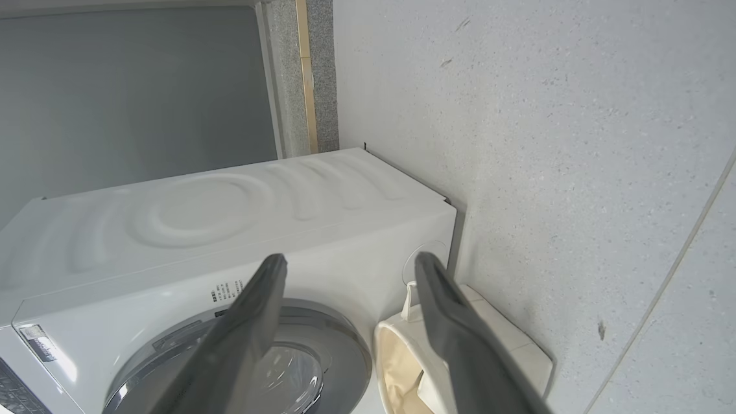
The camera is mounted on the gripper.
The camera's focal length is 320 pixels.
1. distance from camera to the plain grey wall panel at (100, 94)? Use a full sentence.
The z-distance from the camera to the plain grey wall panel at (100, 94) is 959 millimetres.
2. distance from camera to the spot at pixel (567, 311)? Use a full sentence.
The z-distance from the camera to the spot at pixel (567, 311) is 470 millimetres.
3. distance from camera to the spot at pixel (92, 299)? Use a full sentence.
The z-distance from the camera to the spot at pixel (92, 299) is 384 millimetres.
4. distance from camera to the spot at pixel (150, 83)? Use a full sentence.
The z-distance from the camera to the spot at pixel (150, 83) is 1021 millimetres.
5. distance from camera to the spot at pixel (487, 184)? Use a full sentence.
The z-distance from the camera to the spot at pixel (487, 184) is 568 millimetres.
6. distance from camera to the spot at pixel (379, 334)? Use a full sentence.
The z-distance from the camera to the spot at pixel (379, 334) is 644 millimetres.
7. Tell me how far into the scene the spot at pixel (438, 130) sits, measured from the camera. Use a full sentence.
From where the picture was taken, the spot at pixel (438, 130) is about 661 millimetres away.
